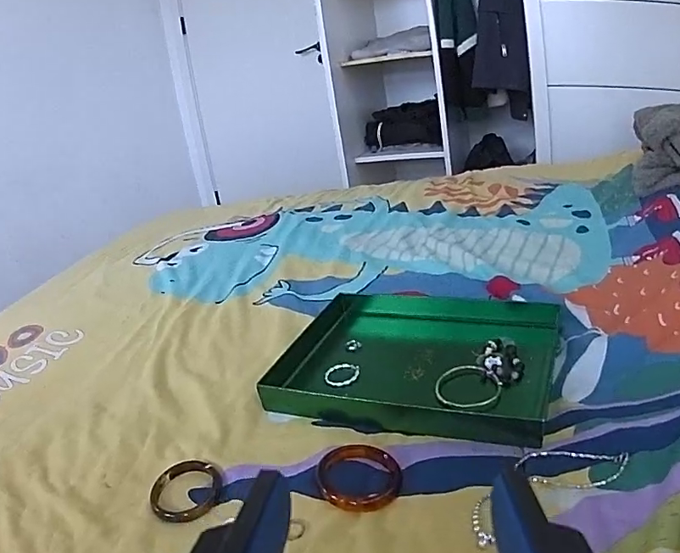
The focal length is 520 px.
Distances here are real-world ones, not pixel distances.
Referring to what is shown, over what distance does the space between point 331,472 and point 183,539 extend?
0.495 feet

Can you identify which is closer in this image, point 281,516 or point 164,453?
point 281,516

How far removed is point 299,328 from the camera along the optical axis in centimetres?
70.7

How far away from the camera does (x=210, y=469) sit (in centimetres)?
47.9

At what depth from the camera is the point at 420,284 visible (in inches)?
29.96

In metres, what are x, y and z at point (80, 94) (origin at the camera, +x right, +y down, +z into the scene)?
(-1.221, -0.879, 2.128)

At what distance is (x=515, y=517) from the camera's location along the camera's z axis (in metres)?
0.091

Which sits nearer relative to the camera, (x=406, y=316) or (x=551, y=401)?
(x=551, y=401)

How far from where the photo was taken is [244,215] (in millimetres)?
1411

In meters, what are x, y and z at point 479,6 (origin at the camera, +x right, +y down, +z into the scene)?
(0.441, -0.928, 1.547)

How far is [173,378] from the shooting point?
0.650 metres

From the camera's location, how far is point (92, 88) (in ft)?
7.176

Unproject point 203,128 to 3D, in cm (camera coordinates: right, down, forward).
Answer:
(-76.4, -83.5, 276.6)

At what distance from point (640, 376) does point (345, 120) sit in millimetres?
1615

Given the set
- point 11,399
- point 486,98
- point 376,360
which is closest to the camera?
point 376,360

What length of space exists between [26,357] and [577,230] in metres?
1.015

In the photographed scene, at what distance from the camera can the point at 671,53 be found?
1.303m

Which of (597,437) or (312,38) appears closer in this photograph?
(597,437)

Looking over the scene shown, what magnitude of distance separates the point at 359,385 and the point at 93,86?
2.291 m

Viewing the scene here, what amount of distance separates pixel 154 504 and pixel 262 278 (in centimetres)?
50.7

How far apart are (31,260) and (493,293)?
1.975 m

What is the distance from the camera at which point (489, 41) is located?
1.567 m

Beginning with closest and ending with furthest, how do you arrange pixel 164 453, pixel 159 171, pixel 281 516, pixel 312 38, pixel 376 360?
pixel 281 516, pixel 164 453, pixel 376 360, pixel 312 38, pixel 159 171
